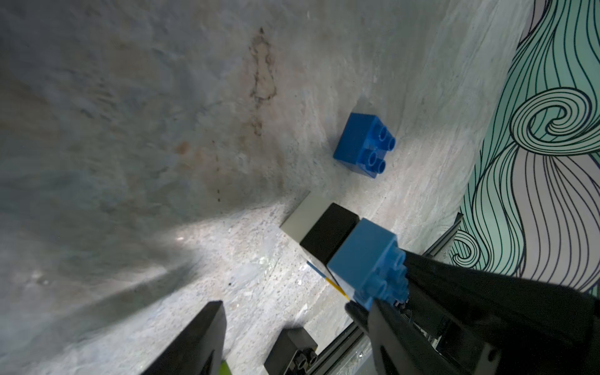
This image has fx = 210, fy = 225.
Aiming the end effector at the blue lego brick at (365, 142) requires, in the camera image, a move up.
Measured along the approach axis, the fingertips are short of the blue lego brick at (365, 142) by three inches.
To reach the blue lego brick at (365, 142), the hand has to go right.
